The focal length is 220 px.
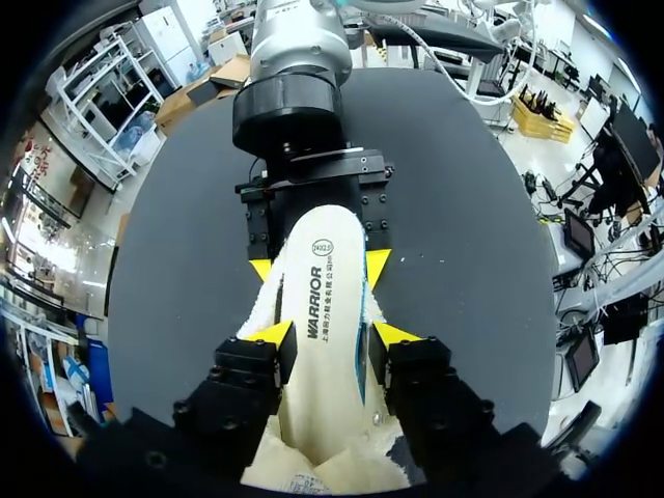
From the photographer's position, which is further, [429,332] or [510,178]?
[510,178]

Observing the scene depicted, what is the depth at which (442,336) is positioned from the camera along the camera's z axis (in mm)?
165

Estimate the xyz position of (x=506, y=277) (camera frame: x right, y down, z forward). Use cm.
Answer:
(17.7, 3.5, 17.2)

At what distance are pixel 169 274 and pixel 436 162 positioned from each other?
37.2cm

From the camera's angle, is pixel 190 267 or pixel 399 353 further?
pixel 190 267

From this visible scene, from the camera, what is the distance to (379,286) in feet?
0.629

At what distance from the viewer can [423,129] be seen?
0.261 meters

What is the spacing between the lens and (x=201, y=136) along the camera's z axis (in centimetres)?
34.3

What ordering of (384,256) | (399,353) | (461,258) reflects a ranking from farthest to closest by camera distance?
(461,258) > (384,256) > (399,353)

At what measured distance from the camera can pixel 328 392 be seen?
0.107m

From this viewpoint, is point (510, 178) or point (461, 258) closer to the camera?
point (461, 258)

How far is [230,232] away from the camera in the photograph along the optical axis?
0.777 ft

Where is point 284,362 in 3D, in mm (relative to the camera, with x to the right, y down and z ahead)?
(-22, 54, 87)

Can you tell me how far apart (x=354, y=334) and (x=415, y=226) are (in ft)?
0.431

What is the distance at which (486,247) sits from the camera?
0.616 feet

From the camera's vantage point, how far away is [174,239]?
251mm

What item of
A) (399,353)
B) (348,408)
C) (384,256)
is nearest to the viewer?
(399,353)

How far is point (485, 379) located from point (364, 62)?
7.460 feet

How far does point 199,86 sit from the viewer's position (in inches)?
31.27

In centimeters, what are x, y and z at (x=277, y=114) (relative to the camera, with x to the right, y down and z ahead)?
(-2.7, -6.2, 9.0)

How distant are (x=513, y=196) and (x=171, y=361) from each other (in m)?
0.472

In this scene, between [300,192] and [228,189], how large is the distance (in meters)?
0.107

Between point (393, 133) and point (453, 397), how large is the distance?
29.4cm
